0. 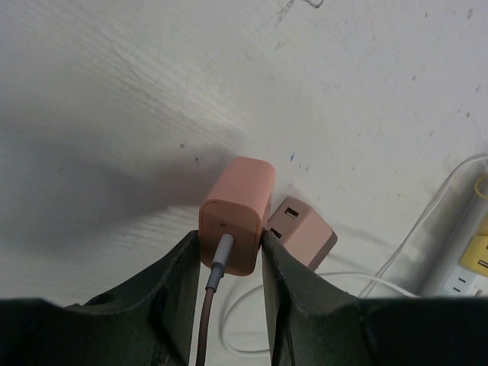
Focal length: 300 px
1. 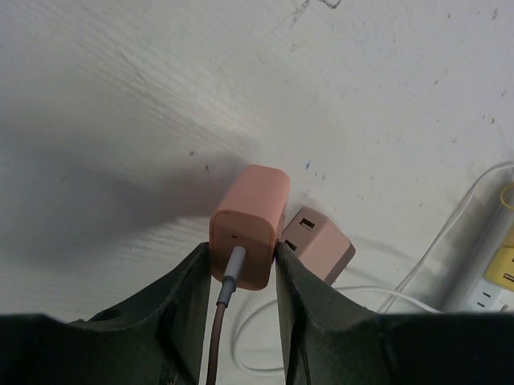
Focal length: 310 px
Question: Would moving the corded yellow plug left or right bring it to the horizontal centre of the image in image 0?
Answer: Left.

